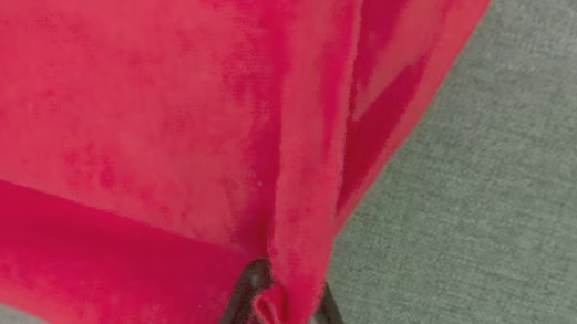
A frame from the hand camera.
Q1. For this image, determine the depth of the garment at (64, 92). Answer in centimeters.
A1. 12.7 centimeters

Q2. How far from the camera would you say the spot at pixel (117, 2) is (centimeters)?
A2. 12.2 centimeters

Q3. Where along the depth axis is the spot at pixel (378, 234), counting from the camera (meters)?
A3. 0.128 meters

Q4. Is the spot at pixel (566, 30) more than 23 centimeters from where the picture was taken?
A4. no

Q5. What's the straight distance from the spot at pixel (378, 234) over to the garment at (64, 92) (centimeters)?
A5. 8.1 centimeters

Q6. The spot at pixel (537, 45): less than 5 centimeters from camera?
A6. no

